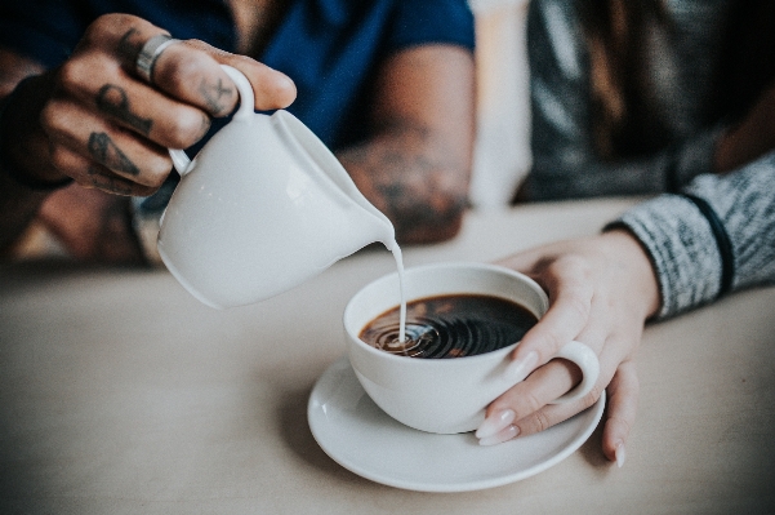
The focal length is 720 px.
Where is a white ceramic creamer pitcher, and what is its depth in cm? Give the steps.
Pixel: (262, 211)
Endpoints: (159, 247), (350, 180)
Size in the image = √((350 - 159)² + (247 - 180)²) = 202 px
True size ≈ 9.5 cm
Distance = focal length × true size / size in the image = 720 × 9.5 / 202 = 33.9 cm
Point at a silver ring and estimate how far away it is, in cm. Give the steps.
Pixel: (151, 56)
Endpoints: (139, 75), (165, 34)
Size in the image = √((165 - 139)² + (75 - 34)²) = 49 px
True size ≈ 2.3 cm
Distance = focal length × true size / size in the image = 720 × 2.3 / 49 = 33.8 cm
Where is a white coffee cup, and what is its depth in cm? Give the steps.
Pixel: (451, 376)
Endpoints: (348, 353), (586, 345)
Size in the image = √((586 - 348)² + (353 - 345)²) = 238 px
True size ≈ 12.1 cm
Distance = focal length × true size / size in the image = 720 × 12.1 / 238 = 36.6 cm
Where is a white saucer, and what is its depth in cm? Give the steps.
Pixel: (426, 449)
Endpoints: (310, 426), (573, 452)
Size in the image = √((573 - 310)² + (452 - 426)²) = 264 px
True size ≈ 13.5 cm
Distance = focal length × true size / size in the image = 720 × 13.5 / 264 = 36.8 cm
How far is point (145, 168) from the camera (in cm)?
37.4
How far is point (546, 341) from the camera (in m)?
0.360
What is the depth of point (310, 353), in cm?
49.5
